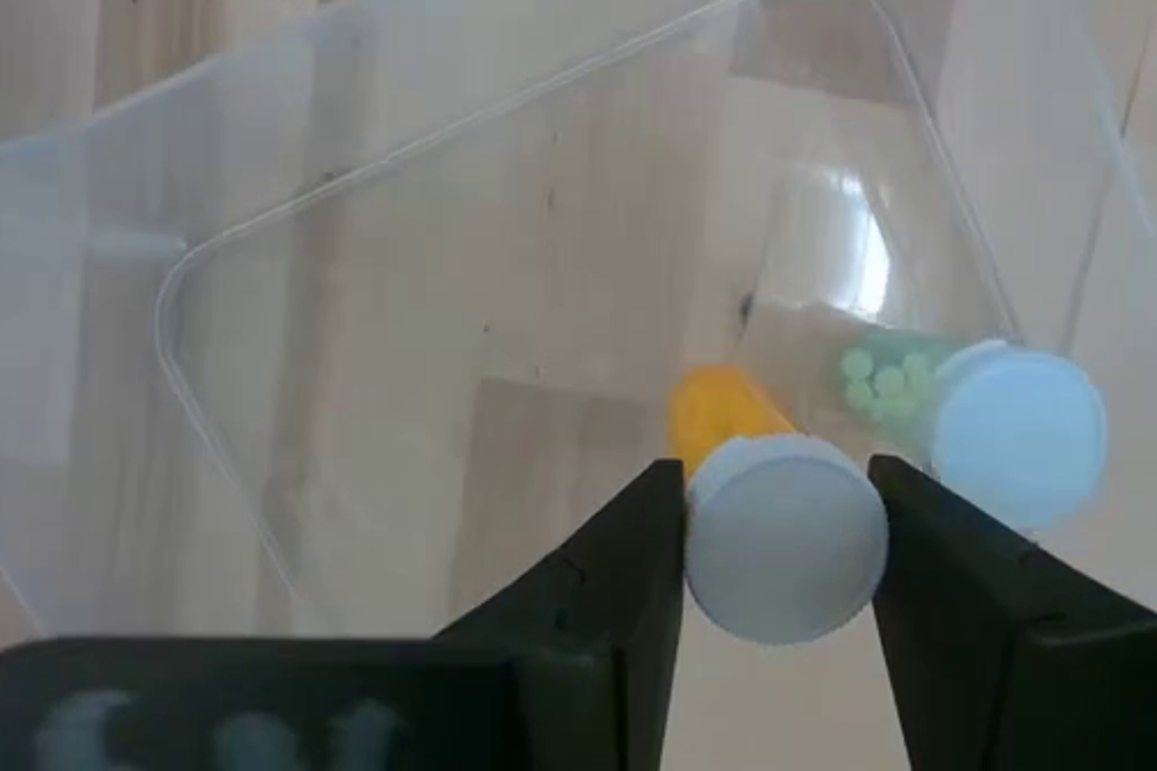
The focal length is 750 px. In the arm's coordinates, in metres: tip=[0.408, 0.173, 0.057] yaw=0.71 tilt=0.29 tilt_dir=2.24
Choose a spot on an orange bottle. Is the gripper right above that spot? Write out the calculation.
Orange bottle: pixel (771, 516)
Going straight down, the gripper lands at: (760, 487)
Gap right in the image ≈ 0.000 m
Gap up in the image ≈ 0.000 m
Image right, in the arm's axes = (cos(yaw), sin(yaw)) = (cos(0.71), sin(0.71)) = (0.758, 0.652)
Image up, in the arm's axes = (-sin(yaw), cos(yaw)) = (-0.652, 0.758)
Move = gap right · image right + gap up · image up = 0.000 · (0.758, 0.652) + 0.000 · (-0.652, 0.758) = (0.000, 0.000) m
Target = tip + move = (0.408, 0.173) + (0.000, 0.000) = (0.408, 0.173) m
Distance to move = √(0.000² + 0.000²) = 0.000 m
Lined up (within 0.02 m)? 0.000 < 0.02, so yes
